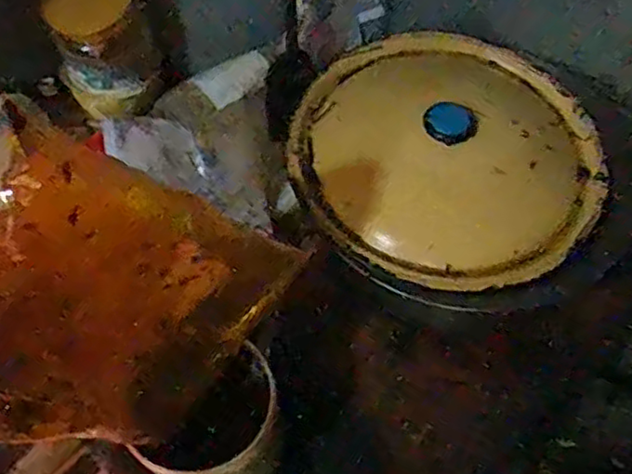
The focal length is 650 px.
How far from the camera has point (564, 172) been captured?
0.532m

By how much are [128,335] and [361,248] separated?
188mm

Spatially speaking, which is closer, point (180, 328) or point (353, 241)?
point (180, 328)

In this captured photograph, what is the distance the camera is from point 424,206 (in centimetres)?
52.4

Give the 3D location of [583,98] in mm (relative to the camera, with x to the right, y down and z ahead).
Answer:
(240, -124, 581)

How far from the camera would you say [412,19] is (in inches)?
25.88

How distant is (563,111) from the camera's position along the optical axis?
0.578 m

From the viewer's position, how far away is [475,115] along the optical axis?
542 millimetres

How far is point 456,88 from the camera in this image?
569 mm

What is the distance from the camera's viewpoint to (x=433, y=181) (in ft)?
1.725

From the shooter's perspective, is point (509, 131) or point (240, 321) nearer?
point (240, 321)

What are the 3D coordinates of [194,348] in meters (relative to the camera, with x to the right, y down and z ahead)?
(-0.083, 0.076, 0.441)

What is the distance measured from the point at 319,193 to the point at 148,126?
209mm

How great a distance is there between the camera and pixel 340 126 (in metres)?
0.559

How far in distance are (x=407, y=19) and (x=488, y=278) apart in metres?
0.306

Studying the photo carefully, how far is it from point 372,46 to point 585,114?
203 millimetres

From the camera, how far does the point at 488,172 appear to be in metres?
0.523

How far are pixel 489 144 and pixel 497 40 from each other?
0.516 feet

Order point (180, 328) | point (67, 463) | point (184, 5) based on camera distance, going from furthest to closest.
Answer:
point (184, 5) → point (67, 463) → point (180, 328)

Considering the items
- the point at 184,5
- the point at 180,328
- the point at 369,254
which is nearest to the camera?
the point at 180,328

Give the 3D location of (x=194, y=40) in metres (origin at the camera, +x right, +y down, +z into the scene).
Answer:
(-0.131, -0.213, 0.700)

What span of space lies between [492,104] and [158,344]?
33.6cm

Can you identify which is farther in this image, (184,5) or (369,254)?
(184,5)
